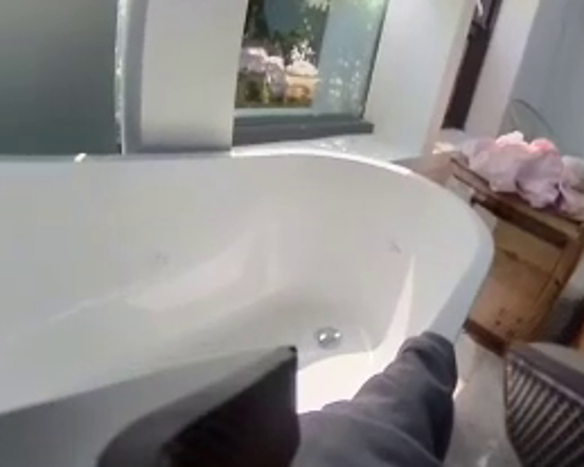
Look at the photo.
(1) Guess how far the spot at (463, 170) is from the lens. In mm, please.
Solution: 881 millimeters.
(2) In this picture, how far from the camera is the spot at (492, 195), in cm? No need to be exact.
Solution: 81 centimeters.
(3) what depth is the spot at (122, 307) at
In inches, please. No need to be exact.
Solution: 28 inches.
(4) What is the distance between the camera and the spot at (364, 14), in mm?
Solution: 1204 millimeters.
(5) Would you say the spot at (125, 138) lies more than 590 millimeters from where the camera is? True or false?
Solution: True.
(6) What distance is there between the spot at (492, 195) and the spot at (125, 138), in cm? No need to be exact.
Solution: 93 centimeters.
